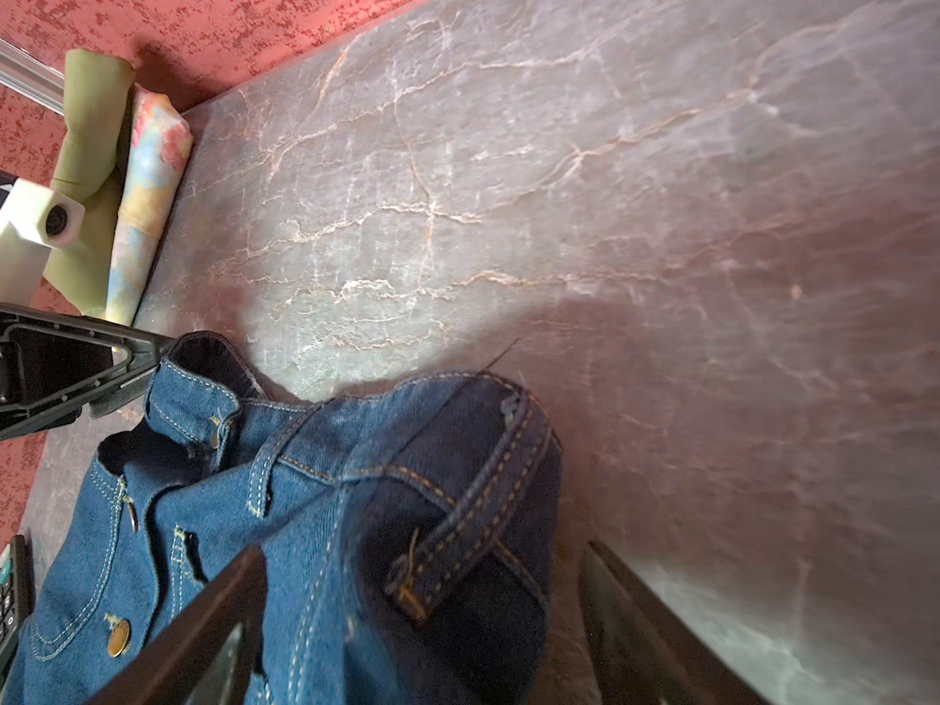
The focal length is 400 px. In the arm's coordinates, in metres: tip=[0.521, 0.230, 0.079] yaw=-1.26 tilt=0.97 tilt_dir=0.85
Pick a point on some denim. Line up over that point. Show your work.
Denim: at (390, 495)
Spot straight below the gripper: (418, 571)
Error right in the picture ≈ -0.005 m
Error up in the picture ≈ 0.016 m
Picture right, in the arm's axes = (cos(yaw), sin(yaw)) = (cos(-1.26), sin(-1.26)) = (0.306, -0.952)
Picture up, in the arm's axes = (-sin(yaw), cos(yaw)) = (0.952, 0.306)
Move = error right × picture right + error up × picture up = -0.005 × (0.306, -0.952) + 0.016 × (0.952, 0.306) = (0.014, 0.010) m
New position = tip + move = (0.521, 0.230) + (0.014, 0.010) = (0.535, 0.240) m
Distance to move = √(0.014² + 0.010²) = 0.017 m
Lined up before moving (within 0.02 m)? 0.017 < 0.02, so yes
